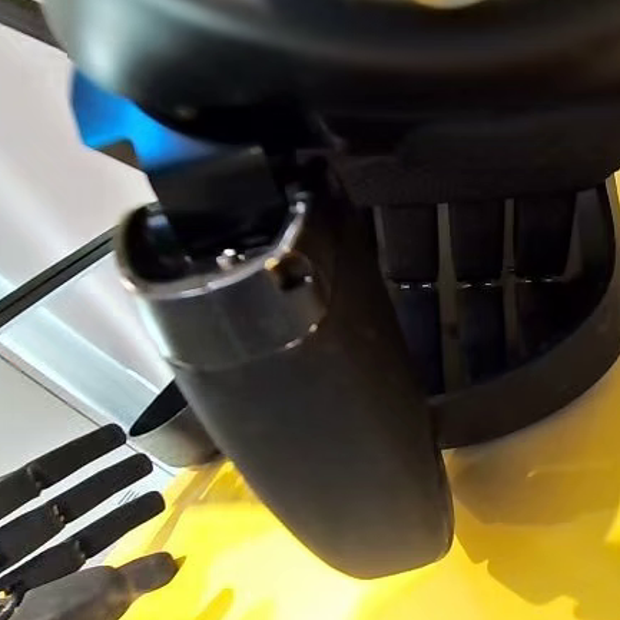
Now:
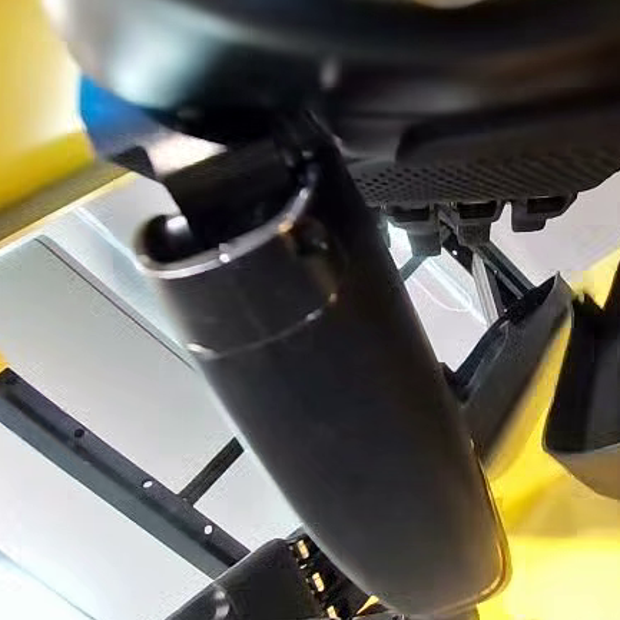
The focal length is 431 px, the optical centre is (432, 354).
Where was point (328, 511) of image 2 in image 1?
on the gripper
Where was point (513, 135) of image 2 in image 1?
on the gripper
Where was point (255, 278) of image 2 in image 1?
on the gripper
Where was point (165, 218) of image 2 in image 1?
on the gripper
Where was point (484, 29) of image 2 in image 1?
on the gripper
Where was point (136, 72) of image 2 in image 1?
on the gripper
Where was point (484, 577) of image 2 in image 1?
on the gripper
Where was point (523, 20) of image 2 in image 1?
on the gripper
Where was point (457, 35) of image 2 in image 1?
on the gripper
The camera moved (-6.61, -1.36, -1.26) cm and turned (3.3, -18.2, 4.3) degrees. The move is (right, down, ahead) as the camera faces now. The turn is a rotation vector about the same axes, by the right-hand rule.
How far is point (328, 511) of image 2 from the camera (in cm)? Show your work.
Same point in image 1: it moves with the camera, so can't triangulate
Estimated depth ≈ 6.6 cm
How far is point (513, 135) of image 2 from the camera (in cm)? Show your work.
Same point in image 1: it moves with the camera, so can't triangulate
Estimated depth ≈ 5.3 cm
